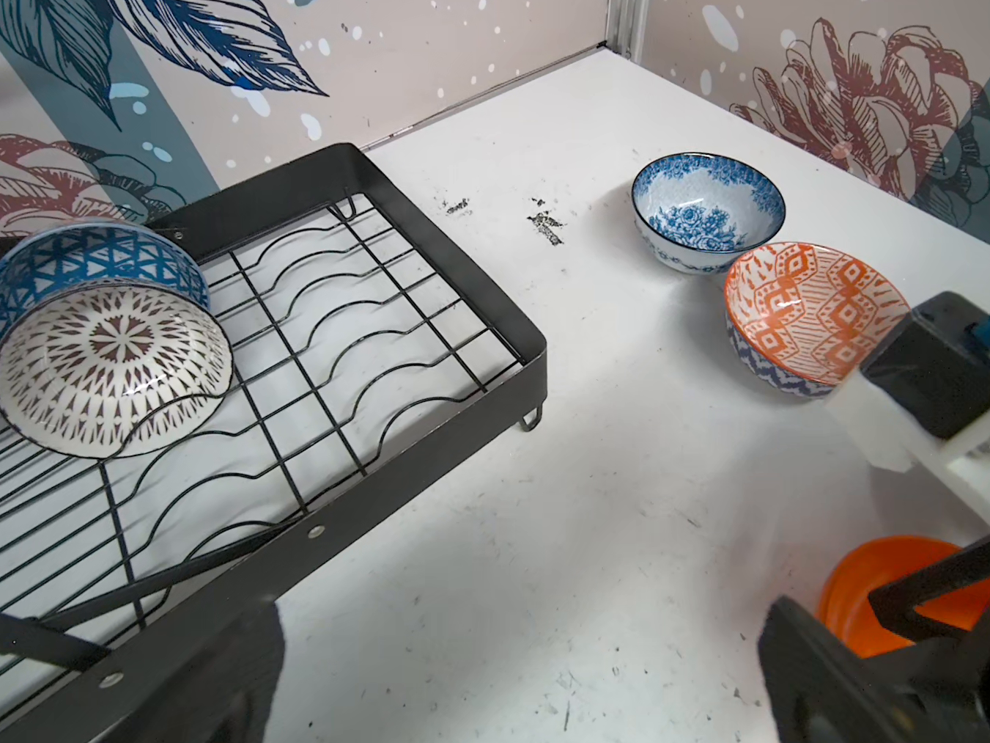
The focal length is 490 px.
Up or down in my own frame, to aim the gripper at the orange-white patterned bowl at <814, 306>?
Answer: down
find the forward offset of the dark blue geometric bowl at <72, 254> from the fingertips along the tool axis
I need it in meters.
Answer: about 0.232 m
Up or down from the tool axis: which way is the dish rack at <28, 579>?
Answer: down
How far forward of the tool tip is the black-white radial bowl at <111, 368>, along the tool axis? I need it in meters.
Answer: about 0.229 m
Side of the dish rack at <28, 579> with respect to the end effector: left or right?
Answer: left
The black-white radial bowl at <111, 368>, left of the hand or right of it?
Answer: left
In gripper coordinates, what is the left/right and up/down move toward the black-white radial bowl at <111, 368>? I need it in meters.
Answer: 0.267 m to the left; 0.077 m down
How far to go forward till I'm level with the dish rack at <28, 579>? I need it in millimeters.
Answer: about 130 mm
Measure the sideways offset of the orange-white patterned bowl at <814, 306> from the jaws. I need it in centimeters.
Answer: 22.7 cm to the right
